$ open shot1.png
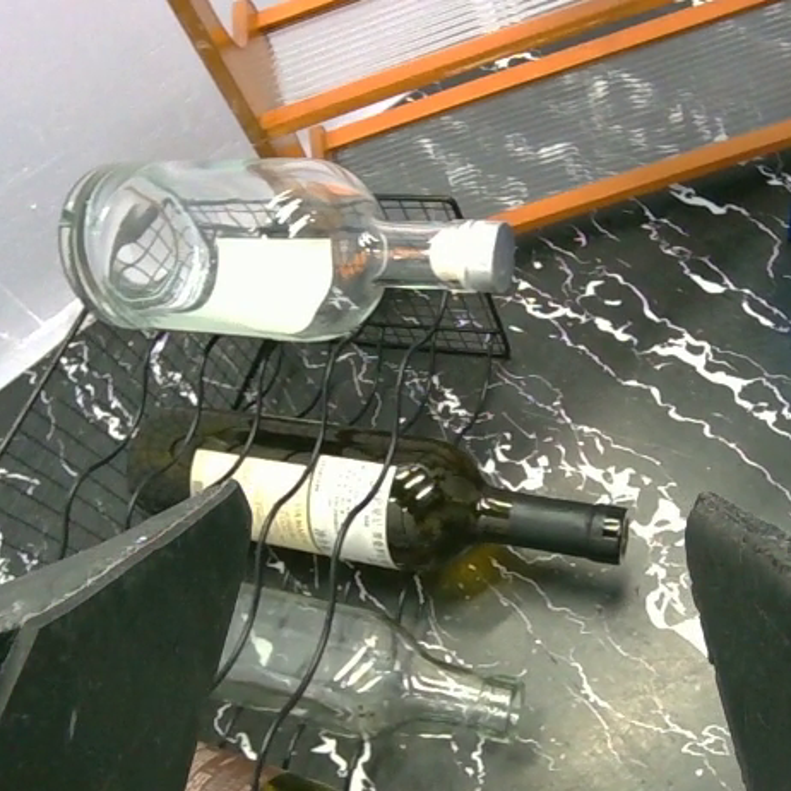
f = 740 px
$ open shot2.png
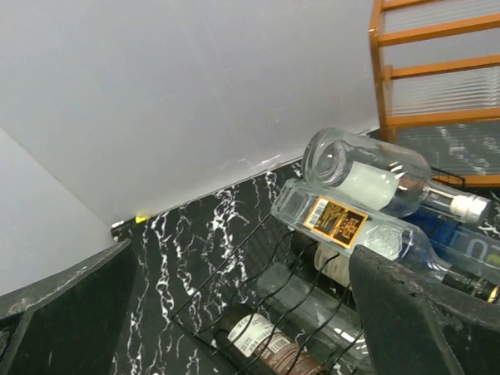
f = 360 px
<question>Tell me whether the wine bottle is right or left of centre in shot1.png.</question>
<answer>Left.</answer>
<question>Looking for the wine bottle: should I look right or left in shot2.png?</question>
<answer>Right.</answer>
